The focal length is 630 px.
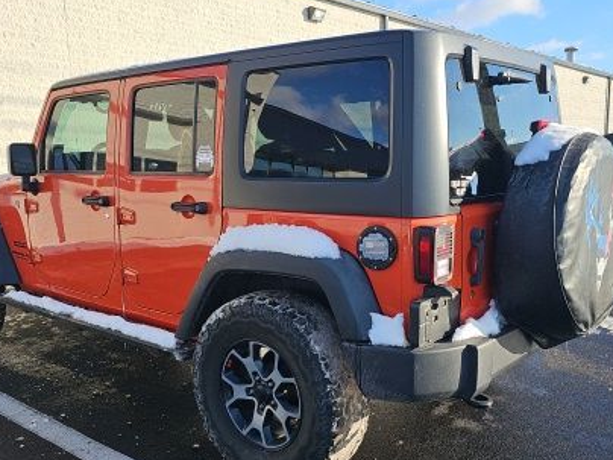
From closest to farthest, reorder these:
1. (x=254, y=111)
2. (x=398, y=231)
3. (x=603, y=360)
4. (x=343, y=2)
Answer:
1. (x=398, y=231)
2. (x=254, y=111)
3. (x=603, y=360)
4. (x=343, y=2)

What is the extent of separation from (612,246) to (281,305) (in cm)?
169

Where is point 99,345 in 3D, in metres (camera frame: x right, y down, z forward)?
(-1.68, 0.93, 5.01)

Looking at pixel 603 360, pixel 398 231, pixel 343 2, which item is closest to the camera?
pixel 398 231

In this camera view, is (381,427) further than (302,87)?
Yes

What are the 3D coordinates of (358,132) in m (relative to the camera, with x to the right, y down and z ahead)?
(0.22, -0.41, 2.70)

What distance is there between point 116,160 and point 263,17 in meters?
9.77

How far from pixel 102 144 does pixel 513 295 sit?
250 centimetres

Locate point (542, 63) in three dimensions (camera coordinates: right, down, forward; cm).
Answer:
(134, -94, 369)

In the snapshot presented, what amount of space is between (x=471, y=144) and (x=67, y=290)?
9.12 ft

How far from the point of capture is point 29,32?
9.32m

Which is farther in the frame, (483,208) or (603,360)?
(603,360)

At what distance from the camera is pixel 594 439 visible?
11.1 ft

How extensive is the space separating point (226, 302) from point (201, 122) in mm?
935

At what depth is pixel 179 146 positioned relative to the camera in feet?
11.1

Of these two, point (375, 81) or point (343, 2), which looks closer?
point (375, 81)

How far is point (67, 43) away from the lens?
9.77 metres

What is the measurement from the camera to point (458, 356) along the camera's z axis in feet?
8.32

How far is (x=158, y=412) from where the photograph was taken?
12.2ft

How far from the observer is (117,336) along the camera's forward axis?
3.69m

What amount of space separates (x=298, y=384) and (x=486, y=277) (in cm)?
98

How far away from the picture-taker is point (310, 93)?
9.33 feet

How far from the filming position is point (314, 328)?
2636 millimetres
